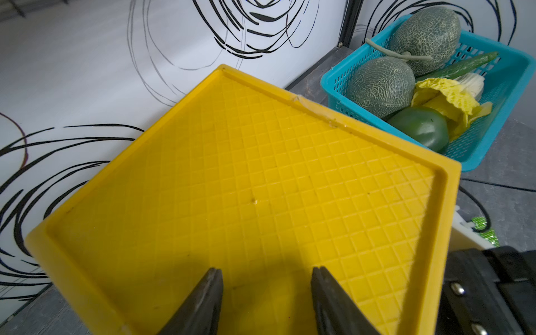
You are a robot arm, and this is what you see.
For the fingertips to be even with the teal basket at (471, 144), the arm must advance 204 mm.
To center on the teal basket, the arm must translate right.
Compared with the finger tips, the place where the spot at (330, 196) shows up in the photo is higher.
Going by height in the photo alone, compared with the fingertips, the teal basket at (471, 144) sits higher.
